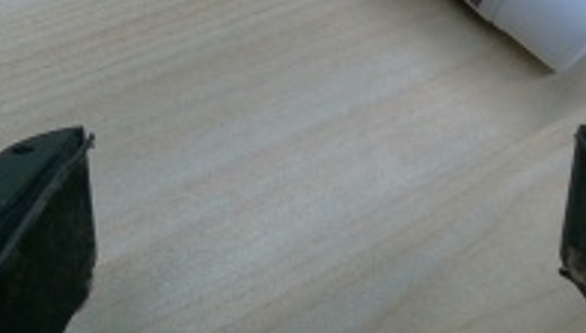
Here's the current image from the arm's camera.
Q1. Going by depth from the camera, is the point at (295,66) the nearer one relative to the point at (147,286)? Reply YES or NO.
A1. NO

Q2. please estimate depth for the point at (352,313)
Report lengths in cm. Leave out the unit.
A2. 12.1

Q3. More than 7 centimeters between the camera and the point at (504,162)? Reply YES or NO.
A3. YES

Q4. how far away is the point at (483,295) from the point at (438,242)
Report lengths in cm. Leave out the unit.
A4. 1.3

Q5. How far into the scene is the point at (438,242), counting from the camera, in cm? Leave out the unit.
A5. 13.0

